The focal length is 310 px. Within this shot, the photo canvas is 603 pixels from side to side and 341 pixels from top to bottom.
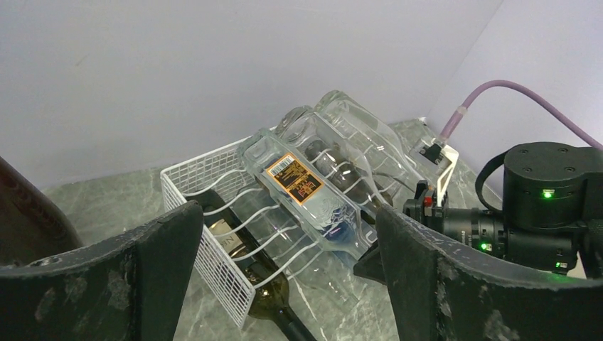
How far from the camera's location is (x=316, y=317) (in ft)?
1.544

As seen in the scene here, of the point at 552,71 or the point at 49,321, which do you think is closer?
the point at 49,321

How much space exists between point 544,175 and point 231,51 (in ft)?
1.480

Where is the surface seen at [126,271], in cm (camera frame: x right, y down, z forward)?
(-4.8, 2.7, 8.3)

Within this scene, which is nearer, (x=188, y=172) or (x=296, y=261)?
(x=188, y=172)

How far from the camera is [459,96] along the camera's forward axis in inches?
34.47

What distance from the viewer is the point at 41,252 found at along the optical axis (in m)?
0.309

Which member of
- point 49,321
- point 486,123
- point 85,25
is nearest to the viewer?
point 49,321

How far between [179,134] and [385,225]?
517mm

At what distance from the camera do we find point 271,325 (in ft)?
1.469

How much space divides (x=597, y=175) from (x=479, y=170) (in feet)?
2.277

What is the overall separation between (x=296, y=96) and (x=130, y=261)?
588mm

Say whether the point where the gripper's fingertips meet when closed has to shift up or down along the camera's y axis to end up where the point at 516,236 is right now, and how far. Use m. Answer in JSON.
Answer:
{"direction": "down", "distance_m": 0.041}

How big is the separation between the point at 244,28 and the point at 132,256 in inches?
18.60

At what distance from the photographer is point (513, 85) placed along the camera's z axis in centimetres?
75.0

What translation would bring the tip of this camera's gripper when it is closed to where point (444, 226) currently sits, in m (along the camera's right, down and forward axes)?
(0.150, 0.036, 0.157)

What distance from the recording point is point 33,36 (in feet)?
1.202

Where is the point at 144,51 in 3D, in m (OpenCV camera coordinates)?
(-0.224, -0.174, 0.437)

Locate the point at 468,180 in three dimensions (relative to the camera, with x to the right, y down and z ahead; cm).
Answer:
(43.8, 2.0, 79.8)

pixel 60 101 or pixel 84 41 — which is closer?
pixel 84 41

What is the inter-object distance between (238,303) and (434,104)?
0.832 m

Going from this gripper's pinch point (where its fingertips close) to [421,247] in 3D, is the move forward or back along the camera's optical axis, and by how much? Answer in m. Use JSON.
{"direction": "back", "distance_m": 0.057}

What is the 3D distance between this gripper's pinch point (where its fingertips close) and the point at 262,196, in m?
0.445

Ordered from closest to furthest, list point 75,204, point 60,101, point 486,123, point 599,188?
point 599,188
point 60,101
point 75,204
point 486,123

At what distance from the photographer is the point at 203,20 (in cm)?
44.6

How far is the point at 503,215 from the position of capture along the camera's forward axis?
11.47 inches

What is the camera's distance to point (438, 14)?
667 millimetres
